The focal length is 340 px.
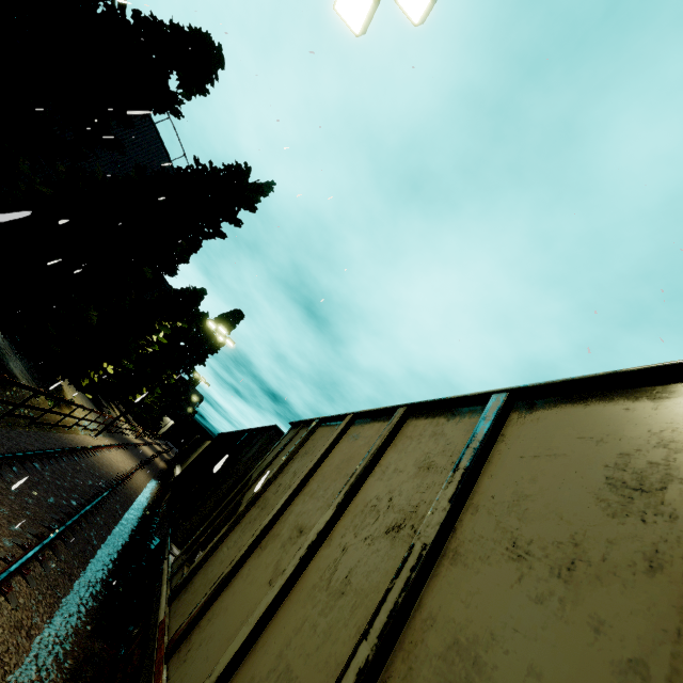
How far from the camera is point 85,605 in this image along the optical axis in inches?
235

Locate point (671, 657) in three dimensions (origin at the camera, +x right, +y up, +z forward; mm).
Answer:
(903, -865, 934)

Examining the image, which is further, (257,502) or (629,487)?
(257,502)

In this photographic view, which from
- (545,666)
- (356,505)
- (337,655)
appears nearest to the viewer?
(545,666)

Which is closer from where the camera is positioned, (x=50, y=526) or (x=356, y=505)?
(x=356, y=505)

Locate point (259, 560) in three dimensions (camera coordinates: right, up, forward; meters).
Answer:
(-0.76, -2.05, 3.19)

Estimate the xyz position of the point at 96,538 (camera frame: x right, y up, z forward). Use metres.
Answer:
(-6.22, -5.00, 8.67)

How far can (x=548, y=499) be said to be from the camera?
5.12 feet

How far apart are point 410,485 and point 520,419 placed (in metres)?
0.87

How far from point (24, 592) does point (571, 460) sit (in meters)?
7.32

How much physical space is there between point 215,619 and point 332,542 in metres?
1.41

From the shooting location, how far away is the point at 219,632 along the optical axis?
8.95 feet

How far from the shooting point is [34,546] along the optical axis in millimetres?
5652

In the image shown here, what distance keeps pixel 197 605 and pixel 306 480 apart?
1.47m

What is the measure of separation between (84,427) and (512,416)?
23.1 metres

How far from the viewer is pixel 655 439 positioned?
1422mm

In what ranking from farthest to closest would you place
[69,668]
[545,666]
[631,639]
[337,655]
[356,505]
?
1. [69,668]
2. [356,505]
3. [337,655]
4. [545,666]
5. [631,639]

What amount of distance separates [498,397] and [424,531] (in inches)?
39.7

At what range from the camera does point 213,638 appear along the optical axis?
2709mm

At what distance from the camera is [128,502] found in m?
14.1

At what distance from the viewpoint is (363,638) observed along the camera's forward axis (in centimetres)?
160

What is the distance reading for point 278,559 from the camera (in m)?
2.95
